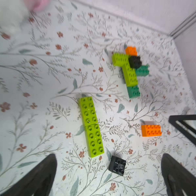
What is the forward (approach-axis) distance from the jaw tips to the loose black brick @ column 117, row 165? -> 0.102 m.
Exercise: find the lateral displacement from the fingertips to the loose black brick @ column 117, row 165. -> 0.017 m right.
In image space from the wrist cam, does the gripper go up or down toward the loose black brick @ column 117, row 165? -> Down.
